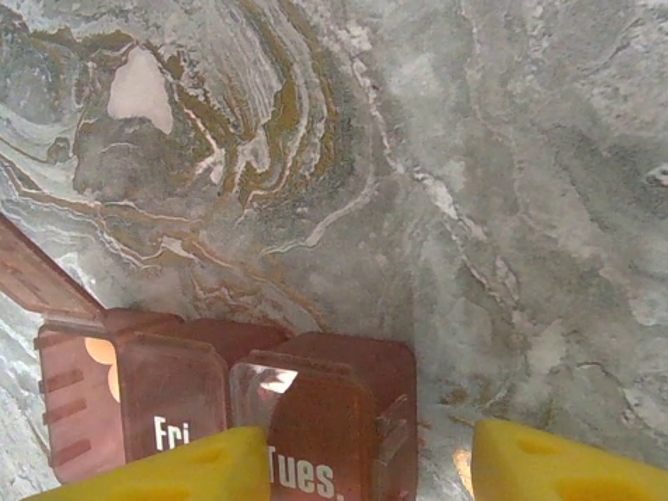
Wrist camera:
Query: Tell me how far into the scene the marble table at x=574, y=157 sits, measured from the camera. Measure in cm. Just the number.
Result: 8.5
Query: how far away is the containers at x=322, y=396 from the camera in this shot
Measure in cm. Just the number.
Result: 8.8
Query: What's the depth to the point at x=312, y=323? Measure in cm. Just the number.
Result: 11.5
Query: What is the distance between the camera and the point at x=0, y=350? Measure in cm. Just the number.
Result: 17.4
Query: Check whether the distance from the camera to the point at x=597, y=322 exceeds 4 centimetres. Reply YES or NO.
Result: YES.
